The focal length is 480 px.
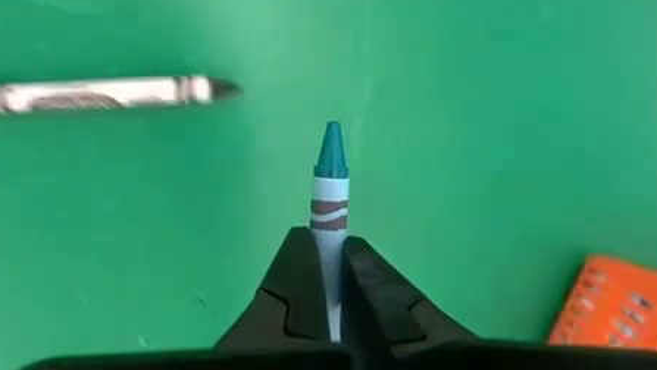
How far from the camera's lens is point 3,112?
7.12 inches

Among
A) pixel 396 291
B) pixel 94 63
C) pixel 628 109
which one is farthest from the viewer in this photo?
pixel 628 109

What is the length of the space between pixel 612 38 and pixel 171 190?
23.6 centimetres

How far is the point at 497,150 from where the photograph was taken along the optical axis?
0.826 feet

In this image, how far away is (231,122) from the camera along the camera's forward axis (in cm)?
21.0

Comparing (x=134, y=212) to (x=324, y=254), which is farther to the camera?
(x=134, y=212)

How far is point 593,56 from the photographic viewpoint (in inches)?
10.11

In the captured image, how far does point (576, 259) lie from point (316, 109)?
0.181 meters

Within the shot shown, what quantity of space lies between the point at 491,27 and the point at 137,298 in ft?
0.696

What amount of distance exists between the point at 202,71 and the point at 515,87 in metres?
0.154

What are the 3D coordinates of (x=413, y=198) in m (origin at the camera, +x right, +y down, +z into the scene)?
(0.042, 0.007, 0.245)

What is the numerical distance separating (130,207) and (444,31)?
0.167 meters

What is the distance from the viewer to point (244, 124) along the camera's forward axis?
212mm

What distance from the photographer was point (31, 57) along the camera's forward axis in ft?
0.594

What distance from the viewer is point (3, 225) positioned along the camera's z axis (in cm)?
19.1

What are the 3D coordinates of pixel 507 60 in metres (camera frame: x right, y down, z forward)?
(0.087, -0.061, 0.242)

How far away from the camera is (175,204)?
0.692ft

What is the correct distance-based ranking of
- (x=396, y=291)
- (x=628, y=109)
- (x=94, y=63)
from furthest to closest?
(x=628, y=109), (x=94, y=63), (x=396, y=291)

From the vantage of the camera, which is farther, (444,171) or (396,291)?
(444,171)

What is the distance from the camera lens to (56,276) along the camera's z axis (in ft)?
0.664

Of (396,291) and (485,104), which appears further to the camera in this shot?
(485,104)

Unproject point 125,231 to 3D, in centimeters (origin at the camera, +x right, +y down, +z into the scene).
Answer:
(-9.1, 2.1, 20.7)

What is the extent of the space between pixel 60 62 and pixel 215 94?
64 mm
